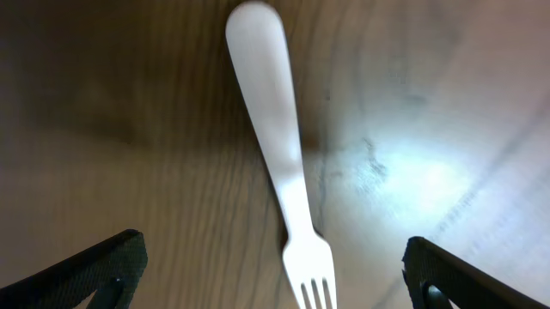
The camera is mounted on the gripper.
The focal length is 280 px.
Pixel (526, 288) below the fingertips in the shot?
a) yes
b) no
a)
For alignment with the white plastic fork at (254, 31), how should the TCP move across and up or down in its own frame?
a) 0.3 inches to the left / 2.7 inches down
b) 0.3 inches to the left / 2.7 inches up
b)
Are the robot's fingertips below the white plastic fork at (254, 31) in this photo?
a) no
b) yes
b)
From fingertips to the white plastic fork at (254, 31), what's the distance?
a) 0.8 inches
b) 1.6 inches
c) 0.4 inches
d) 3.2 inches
d)
